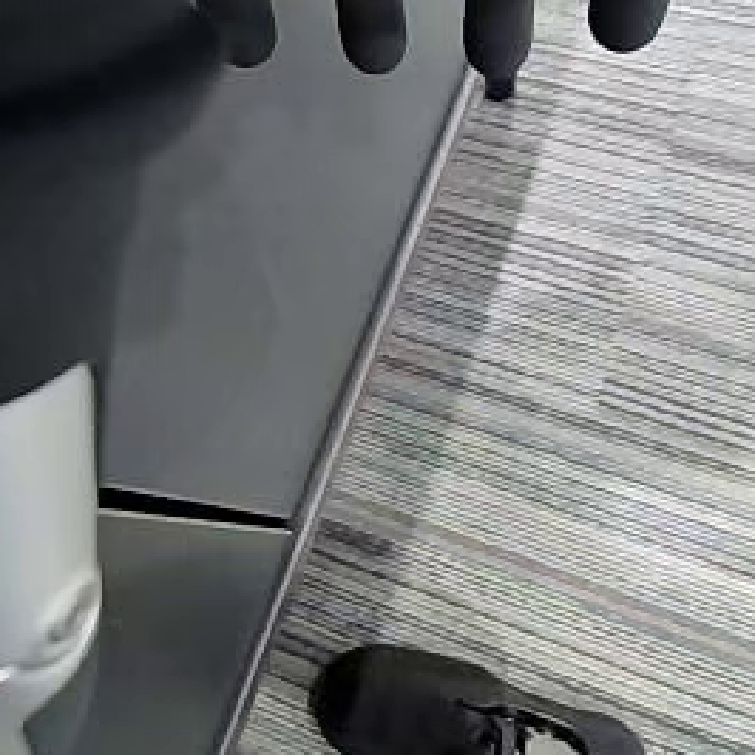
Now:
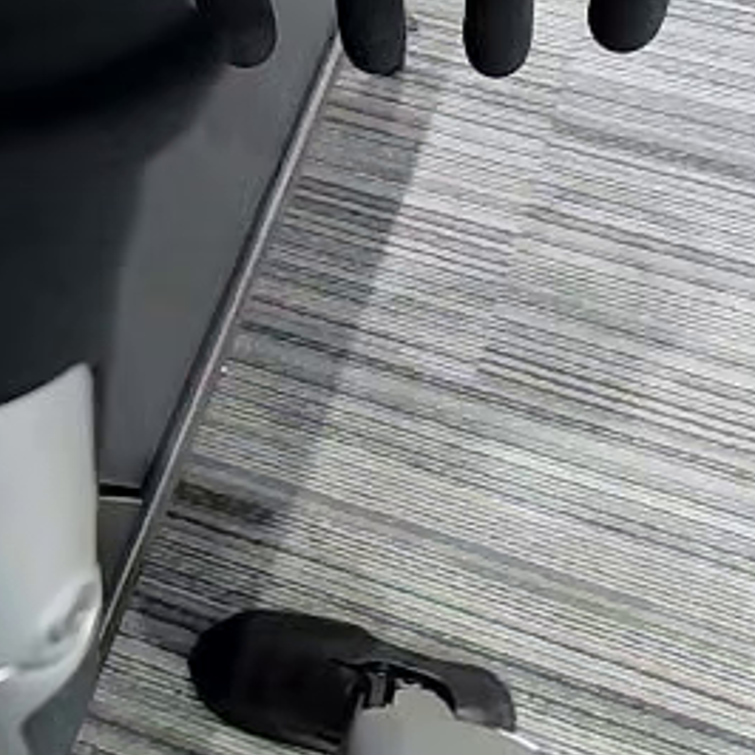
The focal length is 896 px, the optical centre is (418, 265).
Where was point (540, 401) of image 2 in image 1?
[665, 437]
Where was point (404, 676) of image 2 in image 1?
[534, 724]
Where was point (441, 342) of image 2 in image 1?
[559, 372]
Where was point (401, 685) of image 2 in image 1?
[532, 734]
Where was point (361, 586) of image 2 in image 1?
[482, 624]
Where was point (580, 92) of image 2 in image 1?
[697, 115]
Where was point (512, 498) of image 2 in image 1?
[638, 538]
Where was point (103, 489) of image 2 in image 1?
[252, 521]
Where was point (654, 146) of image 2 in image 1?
out of view
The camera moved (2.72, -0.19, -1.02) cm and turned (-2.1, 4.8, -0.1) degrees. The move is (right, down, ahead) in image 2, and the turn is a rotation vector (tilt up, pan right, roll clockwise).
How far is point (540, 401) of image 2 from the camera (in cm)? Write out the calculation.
In image 1: (665, 437)
Lens distortion: small
Corrected for the turn = (665, 437) rotated by (2.1, -4.8, 0.1) degrees = (584, 401)
Disparity in x = 584 - 540 = 44 px
Pixels from centre = 584 - 418 = 166 px
Depth = (focal length * move right - pixels from centre * move ahead) / disparity = (896 * 2.72 - 166 * (-1.02)) / 44 = (2437.12 - (-169.32)) / 44 = 2606.44 / 44 = 59.2 cm
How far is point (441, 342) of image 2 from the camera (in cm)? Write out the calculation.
In image 1: (559, 372)
Lens distortion: small
Corrected for the turn = (559, 372) rotated by (2.1, -4.8, 0.1) degrees = (482, 338)
Disparity in x = 482 - 441 = 41 px
Pixels from centre = 482 - 418 = 64 px
Depth = (focal length * move right - pixels from centre * move ahead) / disparity = (896 * 2.72 - 64 * (-1.02)) / 41 = (2437.12 - (-65.28)) / 41 = 2502.4 / 41 = 61.0 cm
